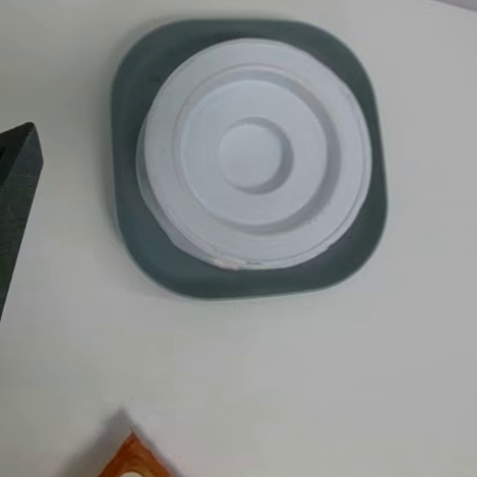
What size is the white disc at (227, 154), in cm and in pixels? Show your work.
Actual span ≈ 11.3 cm
Edges: (138, 154), (370, 154)
Apparent span = 370 − 138 = 232 px
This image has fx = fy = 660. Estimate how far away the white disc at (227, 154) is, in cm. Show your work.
Distance = focal length × actual span ÷ apparent span = 660 × 11.3 ÷ 232 = 32.1 cm
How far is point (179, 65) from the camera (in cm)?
33.8
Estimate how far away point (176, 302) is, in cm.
32.3
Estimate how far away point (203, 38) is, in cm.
34.1
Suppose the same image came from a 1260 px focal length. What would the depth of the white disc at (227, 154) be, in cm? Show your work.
Distance = focal length × actual span ÷ apparent span = 1260 × 11.3 ÷ 232 = 61.4 cm
